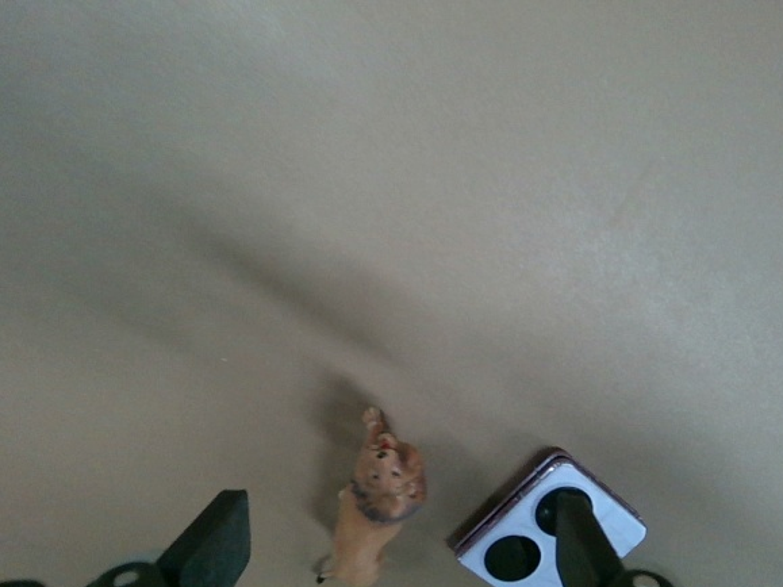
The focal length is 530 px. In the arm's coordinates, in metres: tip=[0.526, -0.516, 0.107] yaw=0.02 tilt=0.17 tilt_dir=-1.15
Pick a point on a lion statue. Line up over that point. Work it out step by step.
Lion statue: pixel (376, 507)
Where the gripper would land: (403, 449)
Gap right in the image: about -0.011 m
Gap up in the image: about -0.023 m
Image right, in the arm's axes = (cos(yaw), sin(yaw)) = (cos(0.02), sin(0.02)) = (1.000, 0.020)
Image up, in the arm's axes = (-sin(yaw), cos(yaw)) = (-0.020, 1.000)
Move = gap right * image right + gap up * image up = -0.011 * (1.000, 0.020) + (-0.023) * (-0.020, 1.000) = (-0.011, -0.023) m
New position = tip + move = (0.526, -0.516) + (-0.011, -0.023) = (0.515, -0.539) m
Length of the move = sqrt((-0.011)^2 + (-0.023)^2) = 0.025 m
Lined up before the move (within 0.02 m)? 0.025 >= 0.02, so no
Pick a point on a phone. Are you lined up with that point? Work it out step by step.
Phone: pixel (521, 552)
Where the gripper would land: (403, 449)
Gap right in the image: about 0.060 m
Gap up in the image: about -0.083 m
Image right, in the arm's axes = (cos(yaw), sin(yaw)) = (cos(0.02), sin(0.02)) = (1.000, 0.020)
Image up, in the arm's axes = (-sin(yaw), cos(yaw)) = (-0.020, 1.000)
Move = gap right * image right + gap up * image up = 0.060 * (1.000, 0.020) + (-0.083) * (-0.020, 1.000) = (0.062, -0.082) m
New position = tip + move = (0.526, -0.516) + (0.062, -0.082) = (0.588, -0.598) m
Length of the move = sqrt(0.062^2 + (-0.082)^2) = 0.103 m
Lined up (within 0.02 m)? 0.103 >= 0.02, so no
